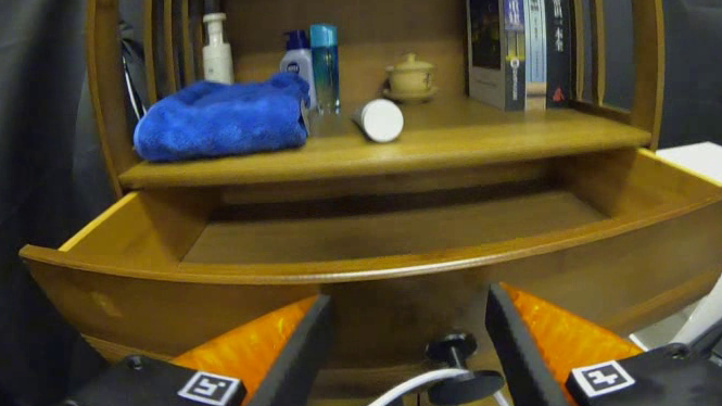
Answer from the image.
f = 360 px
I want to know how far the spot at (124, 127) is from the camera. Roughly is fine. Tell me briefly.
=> Approximately 295 millimetres.
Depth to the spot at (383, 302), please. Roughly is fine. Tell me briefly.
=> Roughly 151 millimetres.
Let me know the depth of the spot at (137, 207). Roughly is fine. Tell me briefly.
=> I'd estimate 292 millimetres.
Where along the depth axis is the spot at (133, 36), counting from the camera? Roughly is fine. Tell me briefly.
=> Its depth is about 860 millimetres.
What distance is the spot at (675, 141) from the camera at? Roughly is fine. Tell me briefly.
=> Looks like 855 millimetres.
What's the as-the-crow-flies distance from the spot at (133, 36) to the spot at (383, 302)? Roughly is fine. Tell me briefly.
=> Just about 1228 millimetres.
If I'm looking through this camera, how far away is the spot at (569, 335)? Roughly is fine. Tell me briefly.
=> 96 millimetres, roughly.
